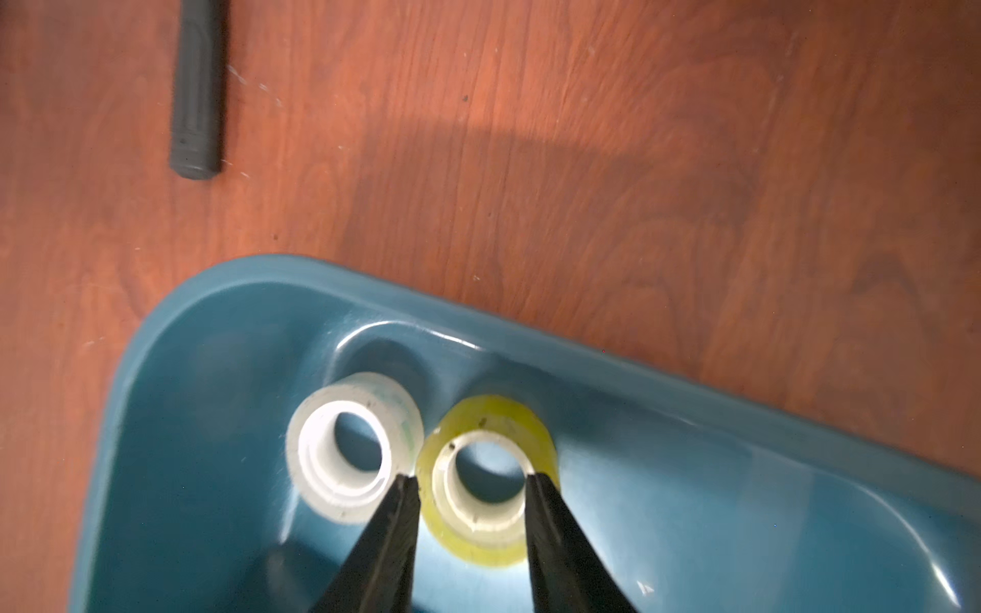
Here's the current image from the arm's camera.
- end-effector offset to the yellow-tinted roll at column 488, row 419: 2 mm right; 9 mm up; 20 mm forward
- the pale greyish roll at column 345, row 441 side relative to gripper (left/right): left
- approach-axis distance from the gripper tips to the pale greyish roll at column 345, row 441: 36 mm
